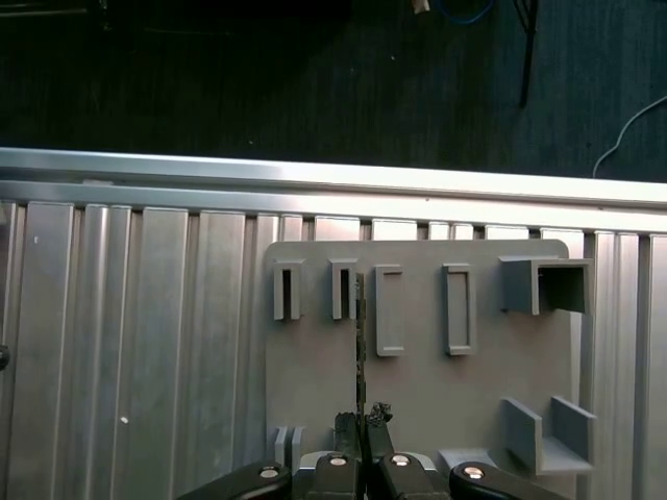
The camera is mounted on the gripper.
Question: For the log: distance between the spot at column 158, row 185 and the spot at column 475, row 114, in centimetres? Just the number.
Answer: 101.4

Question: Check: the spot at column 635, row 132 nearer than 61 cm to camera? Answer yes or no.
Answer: No.

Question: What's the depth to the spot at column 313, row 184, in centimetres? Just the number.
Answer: 28.4

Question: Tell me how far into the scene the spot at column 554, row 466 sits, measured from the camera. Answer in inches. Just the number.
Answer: 9.4

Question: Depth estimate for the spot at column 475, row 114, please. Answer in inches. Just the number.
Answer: 43.4

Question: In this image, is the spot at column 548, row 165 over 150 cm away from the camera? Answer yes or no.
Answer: No.

